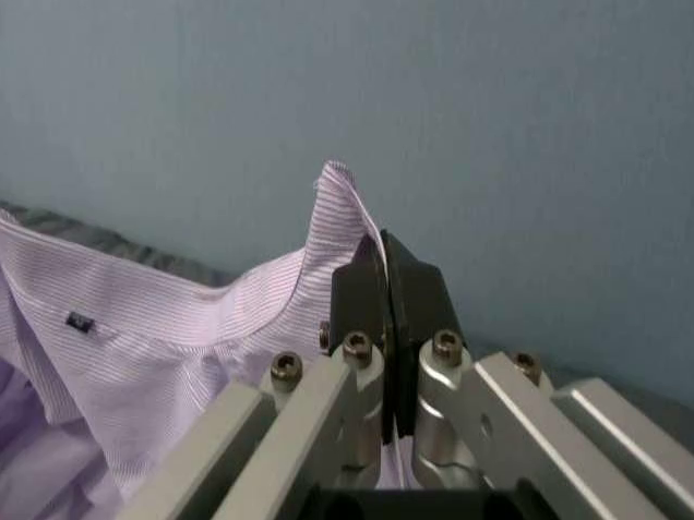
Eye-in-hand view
The scene depth at the surface at (661, 183) is 33.9 centimeters.
From the lens, the surface at (242, 149) is about 52.0 centimeters away.
From the viewpoint of this photo, the surface at (617, 152) is 34.3 centimeters away.
From the viewpoint of this photo, the surface at (370, 62) is 40.1 centimeters away.
